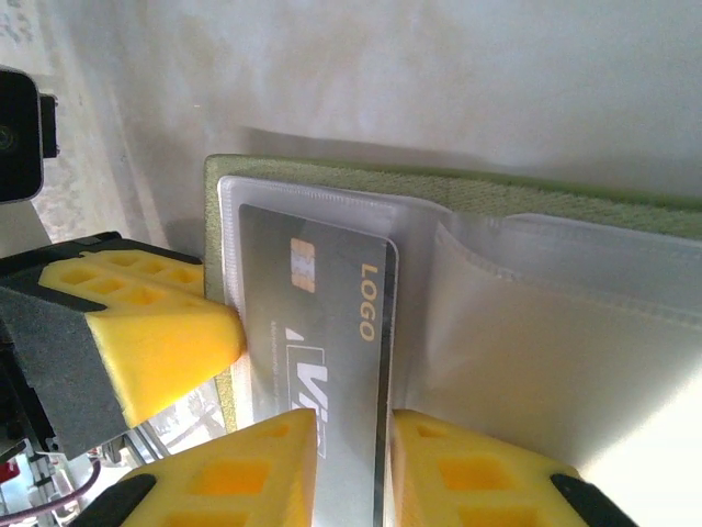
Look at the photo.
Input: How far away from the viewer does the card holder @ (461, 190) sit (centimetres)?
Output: 8.1
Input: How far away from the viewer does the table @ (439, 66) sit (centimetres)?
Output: 7.8
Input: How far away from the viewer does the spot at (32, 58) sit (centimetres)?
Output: 27.6
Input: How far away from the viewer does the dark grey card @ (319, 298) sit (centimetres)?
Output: 10.7
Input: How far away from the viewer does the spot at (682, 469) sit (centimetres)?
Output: 6.5
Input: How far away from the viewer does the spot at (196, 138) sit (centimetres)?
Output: 14.8
